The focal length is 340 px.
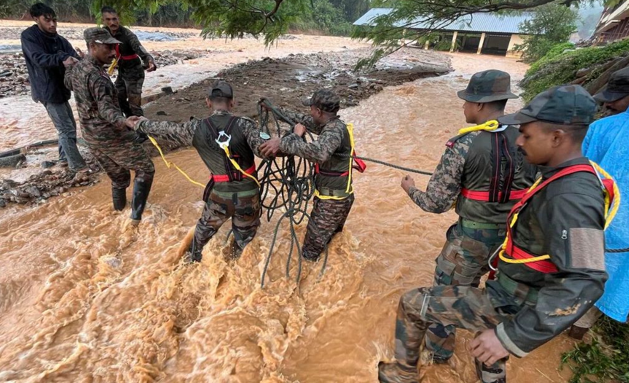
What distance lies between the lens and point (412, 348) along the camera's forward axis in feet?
7.55

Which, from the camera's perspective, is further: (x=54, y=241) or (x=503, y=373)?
(x=54, y=241)

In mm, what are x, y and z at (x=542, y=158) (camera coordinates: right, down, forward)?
(1112, -160, 1658)

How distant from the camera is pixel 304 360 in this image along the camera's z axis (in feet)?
9.50

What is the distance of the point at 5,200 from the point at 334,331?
4896 millimetres

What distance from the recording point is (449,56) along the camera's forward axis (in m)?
27.1

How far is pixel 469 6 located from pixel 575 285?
9171mm

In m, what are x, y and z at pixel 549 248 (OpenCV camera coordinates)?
(1.06, 0.26, 1.53)

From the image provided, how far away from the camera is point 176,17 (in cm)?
3559

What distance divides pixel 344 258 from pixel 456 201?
1.73 m

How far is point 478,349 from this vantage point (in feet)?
5.51

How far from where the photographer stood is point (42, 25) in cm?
441

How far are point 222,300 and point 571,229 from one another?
2.95 m

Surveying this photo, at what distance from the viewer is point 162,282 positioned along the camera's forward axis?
3558mm

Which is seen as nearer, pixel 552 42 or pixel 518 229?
pixel 518 229

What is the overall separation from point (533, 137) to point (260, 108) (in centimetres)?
241

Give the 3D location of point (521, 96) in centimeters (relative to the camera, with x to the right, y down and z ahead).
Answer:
(727, -335, 1192)

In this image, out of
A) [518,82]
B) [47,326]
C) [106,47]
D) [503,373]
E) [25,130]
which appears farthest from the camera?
[518,82]

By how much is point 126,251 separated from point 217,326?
1.77 metres

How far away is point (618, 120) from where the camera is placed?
8.01 ft

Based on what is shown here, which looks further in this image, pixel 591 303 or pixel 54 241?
pixel 54 241

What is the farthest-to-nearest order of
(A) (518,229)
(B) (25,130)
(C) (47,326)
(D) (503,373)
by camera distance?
(B) (25,130), (C) (47,326), (D) (503,373), (A) (518,229)

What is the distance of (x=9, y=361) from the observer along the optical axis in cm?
269
